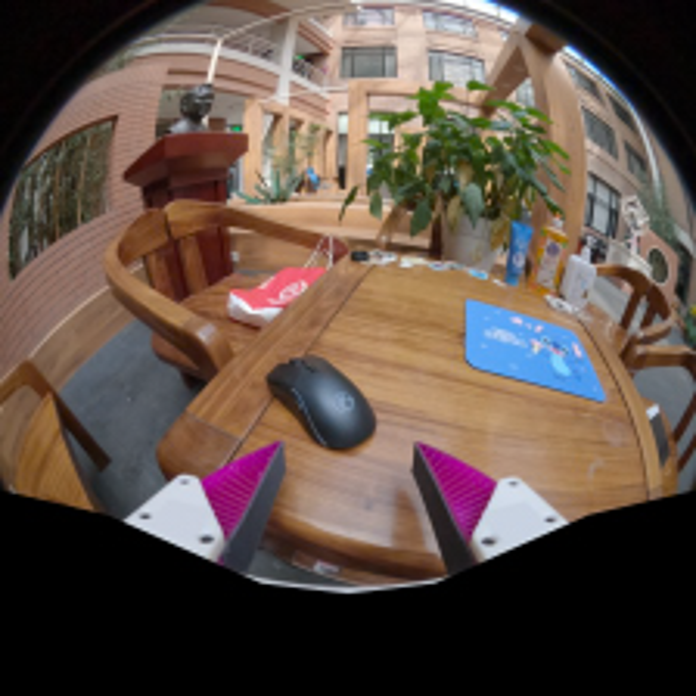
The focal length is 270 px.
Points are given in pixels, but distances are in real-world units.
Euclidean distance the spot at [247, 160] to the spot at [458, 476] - 243.9 in
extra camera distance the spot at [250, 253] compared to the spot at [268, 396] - 66.3 in
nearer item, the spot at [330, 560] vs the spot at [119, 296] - The spot at [330, 560]
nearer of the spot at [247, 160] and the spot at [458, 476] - The spot at [458, 476]
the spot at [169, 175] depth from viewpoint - 36.3 in
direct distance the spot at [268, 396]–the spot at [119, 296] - 19.8 in
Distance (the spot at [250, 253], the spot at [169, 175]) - 41.3 in
